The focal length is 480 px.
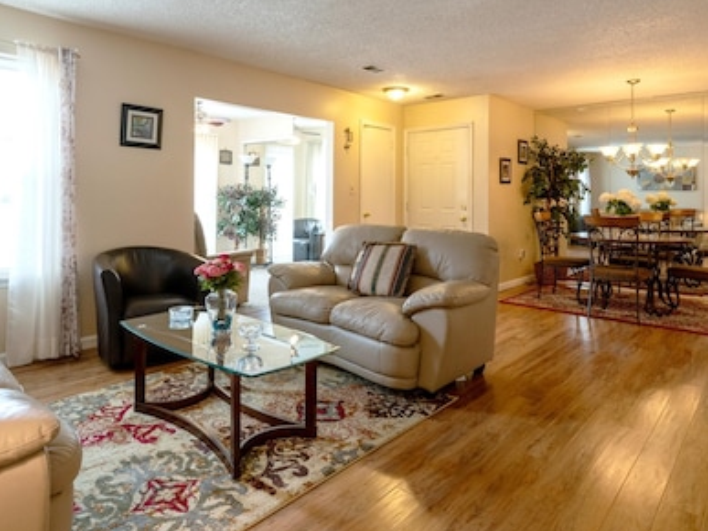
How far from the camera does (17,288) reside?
351cm

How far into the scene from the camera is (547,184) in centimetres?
662

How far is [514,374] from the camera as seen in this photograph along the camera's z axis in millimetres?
3447

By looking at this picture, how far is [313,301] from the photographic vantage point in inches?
134

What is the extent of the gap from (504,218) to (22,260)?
5.29 m

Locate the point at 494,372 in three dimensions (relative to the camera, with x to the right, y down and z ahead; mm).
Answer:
(985, 728, 3489)

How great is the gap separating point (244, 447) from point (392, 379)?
3.28 ft

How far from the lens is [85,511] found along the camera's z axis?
1.93m

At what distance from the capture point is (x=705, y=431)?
2.66 m

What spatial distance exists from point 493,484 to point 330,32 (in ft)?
10.9

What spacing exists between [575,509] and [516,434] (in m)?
0.59

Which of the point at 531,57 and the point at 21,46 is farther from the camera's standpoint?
the point at 531,57

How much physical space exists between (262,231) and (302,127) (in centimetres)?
194

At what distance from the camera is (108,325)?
11.2 ft

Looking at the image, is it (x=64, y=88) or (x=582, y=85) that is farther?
(x=582, y=85)

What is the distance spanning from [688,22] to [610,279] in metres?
2.40

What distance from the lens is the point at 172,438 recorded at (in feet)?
8.16

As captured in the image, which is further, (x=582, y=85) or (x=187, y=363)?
(x=582, y=85)

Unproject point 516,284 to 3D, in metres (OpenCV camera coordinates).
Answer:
(2.22, 0.23, 6.68)

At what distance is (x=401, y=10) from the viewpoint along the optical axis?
328cm

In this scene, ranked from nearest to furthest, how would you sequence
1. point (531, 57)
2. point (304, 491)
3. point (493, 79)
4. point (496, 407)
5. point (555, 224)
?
point (304, 491), point (496, 407), point (531, 57), point (493, 79), point (555, 224)

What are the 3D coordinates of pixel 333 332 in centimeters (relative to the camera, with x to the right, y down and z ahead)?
(-14, 42, 327)

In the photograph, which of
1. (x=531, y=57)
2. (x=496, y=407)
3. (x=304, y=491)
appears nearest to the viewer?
(x=304, y=491)
